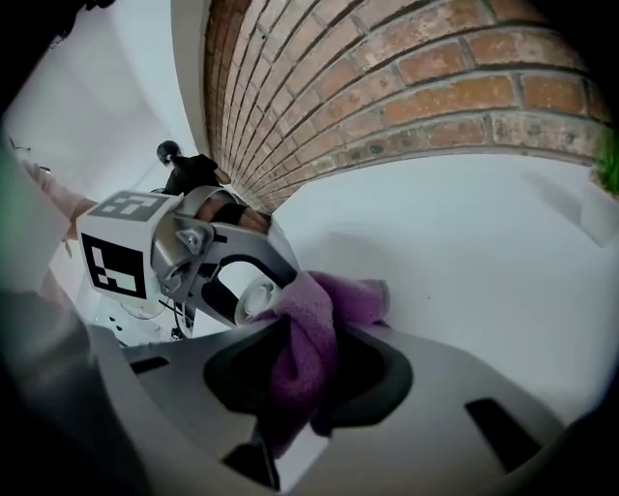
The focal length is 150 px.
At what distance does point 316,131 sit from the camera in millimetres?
350

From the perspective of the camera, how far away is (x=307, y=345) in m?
0.08

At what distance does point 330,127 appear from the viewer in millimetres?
314

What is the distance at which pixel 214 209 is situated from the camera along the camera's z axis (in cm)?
10.9

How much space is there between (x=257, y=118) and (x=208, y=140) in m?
0.99

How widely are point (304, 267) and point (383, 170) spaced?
0.27 meters

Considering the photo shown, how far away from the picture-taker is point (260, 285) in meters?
0.15

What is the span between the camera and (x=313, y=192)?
0.43 metres

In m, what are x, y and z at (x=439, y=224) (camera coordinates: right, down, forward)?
(0.135, -0.022, 0.121)

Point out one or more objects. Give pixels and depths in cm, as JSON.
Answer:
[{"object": "purple cloth", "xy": [311, 345], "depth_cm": 8.0}]

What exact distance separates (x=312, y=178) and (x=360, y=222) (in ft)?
1.35

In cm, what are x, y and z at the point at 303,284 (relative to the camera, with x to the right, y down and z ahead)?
(-0.4, 2.8, 10.2)

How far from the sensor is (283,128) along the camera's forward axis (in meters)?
0.41

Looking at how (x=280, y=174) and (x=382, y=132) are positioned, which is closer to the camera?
(x=382, y=132)

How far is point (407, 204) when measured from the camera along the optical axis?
0.557 ft

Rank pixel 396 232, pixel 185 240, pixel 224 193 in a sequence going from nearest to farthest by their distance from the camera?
pixel 185 240 → pixel 224 193 → pixel 396 232

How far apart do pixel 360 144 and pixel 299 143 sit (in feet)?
0.75

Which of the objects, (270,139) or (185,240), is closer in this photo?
(185,240)
